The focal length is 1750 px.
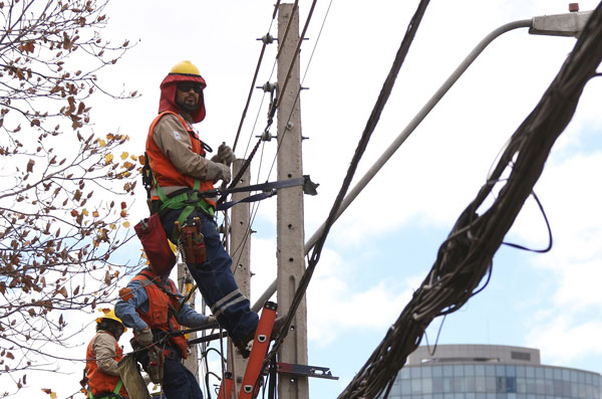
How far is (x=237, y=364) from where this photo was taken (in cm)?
1922

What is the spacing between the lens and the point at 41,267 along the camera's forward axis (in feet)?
51.7

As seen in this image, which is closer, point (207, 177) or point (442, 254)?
point (442, 254)

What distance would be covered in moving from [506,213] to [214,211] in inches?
253

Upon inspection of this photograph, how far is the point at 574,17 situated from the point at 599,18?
496 cm

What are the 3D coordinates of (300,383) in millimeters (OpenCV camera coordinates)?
(-4, 1432, 13676)

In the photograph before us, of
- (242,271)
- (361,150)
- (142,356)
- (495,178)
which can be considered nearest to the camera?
(495,178)

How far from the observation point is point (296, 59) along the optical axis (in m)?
15.5

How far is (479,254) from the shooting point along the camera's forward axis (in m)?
7.89

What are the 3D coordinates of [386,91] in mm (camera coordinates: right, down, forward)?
(463, -580, 9465)

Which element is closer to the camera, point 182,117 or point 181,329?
point 182,117

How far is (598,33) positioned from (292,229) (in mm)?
8017

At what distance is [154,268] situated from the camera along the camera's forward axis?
14042mm

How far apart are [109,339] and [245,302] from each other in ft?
17.5

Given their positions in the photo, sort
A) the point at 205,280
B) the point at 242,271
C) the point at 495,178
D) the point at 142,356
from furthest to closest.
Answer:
the point at 242,271 > the point at 142,356 > the point at 205,280 > the point at 495,178

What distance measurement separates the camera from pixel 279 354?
13.7 meters

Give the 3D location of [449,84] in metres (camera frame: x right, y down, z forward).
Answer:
(0.99, -0.76, 11.67)

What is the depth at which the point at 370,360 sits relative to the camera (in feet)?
32.8

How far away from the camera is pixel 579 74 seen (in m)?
6.68

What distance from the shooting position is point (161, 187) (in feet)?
44.5

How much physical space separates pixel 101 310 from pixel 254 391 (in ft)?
17.9

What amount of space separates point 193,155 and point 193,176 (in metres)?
0.23
